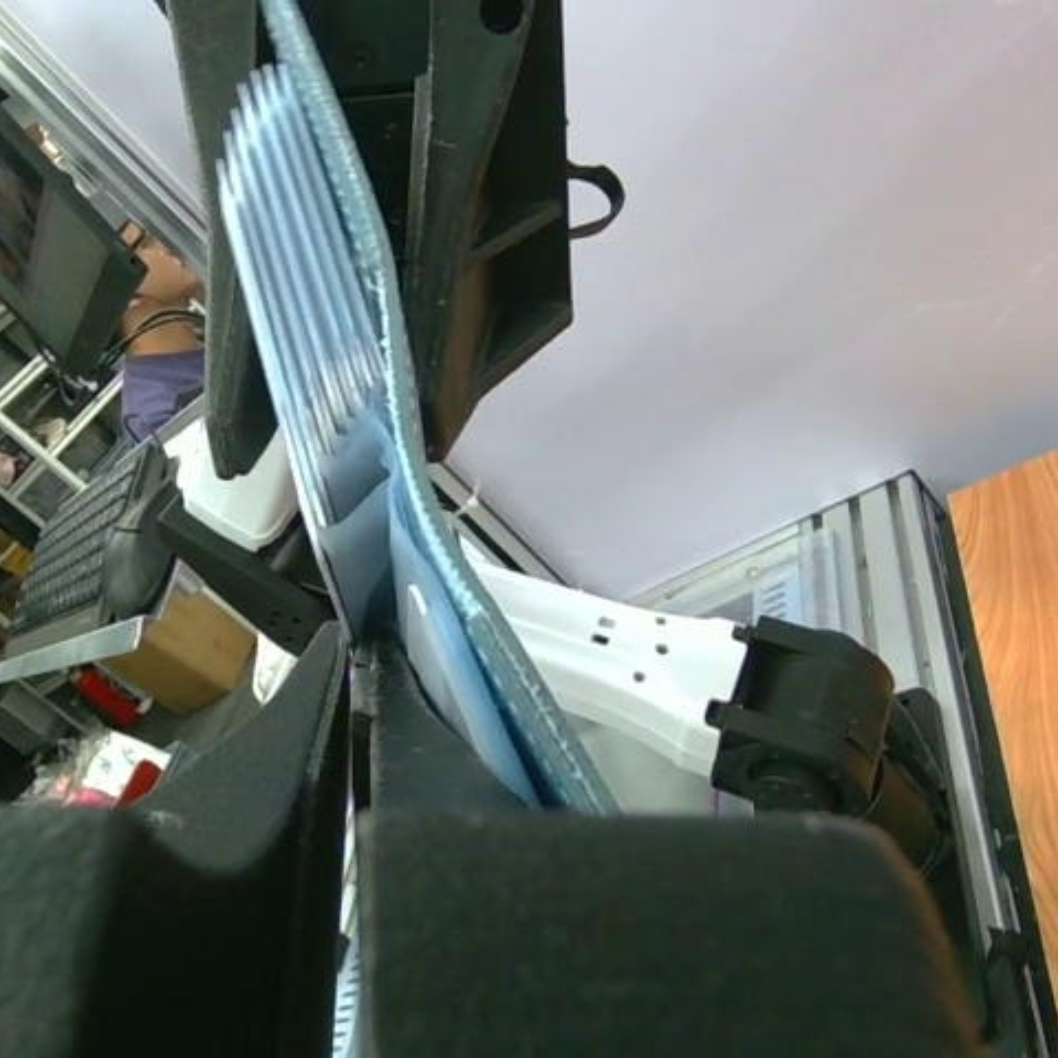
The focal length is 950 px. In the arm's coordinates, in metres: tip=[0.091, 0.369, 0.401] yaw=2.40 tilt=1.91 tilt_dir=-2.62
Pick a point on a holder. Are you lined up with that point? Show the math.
Holder: pixel (300, 243)
Where the gripper would land if lowered straight down: below the image
Gap right in the image ~ 0.036 m
Gap up in the image ~ -0.007 m (measured in the arm's xy plane; from this camera angle, the point appears above the landing spot)
Image right, in the arm's axes = (cos(yaw), sin(yaw)) = (cos(2.40), sin(2.40)) = (-0.737, 0.675)
Image up, in the arm's axes = (-sin(yaw), cos(yaw)) = (-0.675, -0.737)
Move = gap right * image right + gap up * image up = 0.036 * (-0.737, 0.675) + (-0.007) * (-0.675, -0.737) = (-0.022, 0.029) m
Target = tip + move = (0.091, 0.369) + (-0.022, 0.029) = (0.069, 0.398) m
Length of the move = sqrt((-0.022)**2 + 0.029**2) = 0.036 m
Lined up (within 0.02 m)? 0.036 >= 0.02, so no
